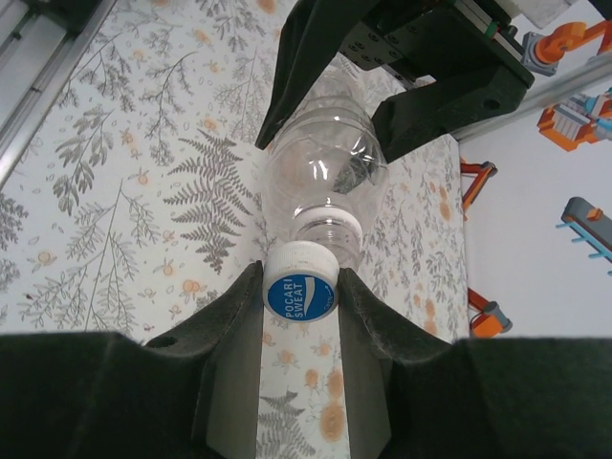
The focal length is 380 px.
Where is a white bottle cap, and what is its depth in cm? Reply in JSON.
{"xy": [302, 270], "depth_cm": 13.3}
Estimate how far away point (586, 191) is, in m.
0.685
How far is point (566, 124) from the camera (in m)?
0.761
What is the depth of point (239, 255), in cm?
40.3
